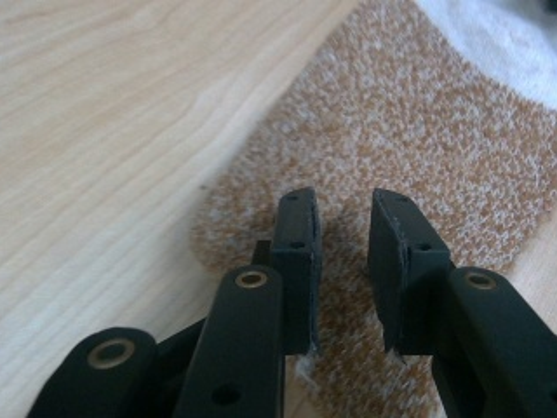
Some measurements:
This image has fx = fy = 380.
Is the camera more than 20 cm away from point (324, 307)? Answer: No.
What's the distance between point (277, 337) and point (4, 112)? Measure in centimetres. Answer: My estimate is 18.0 cm.
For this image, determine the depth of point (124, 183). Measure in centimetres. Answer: About 16.7 cm.
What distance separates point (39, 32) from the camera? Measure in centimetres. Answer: The depth is 19.5 cm.
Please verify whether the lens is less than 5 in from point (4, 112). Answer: No.
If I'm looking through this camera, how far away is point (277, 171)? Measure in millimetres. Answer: The camera is 157 mm from point (277, 171).
